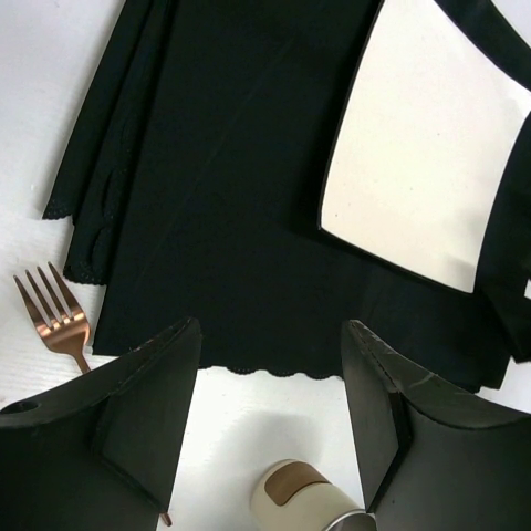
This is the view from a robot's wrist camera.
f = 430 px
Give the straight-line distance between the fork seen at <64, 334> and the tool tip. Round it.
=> 17 cm
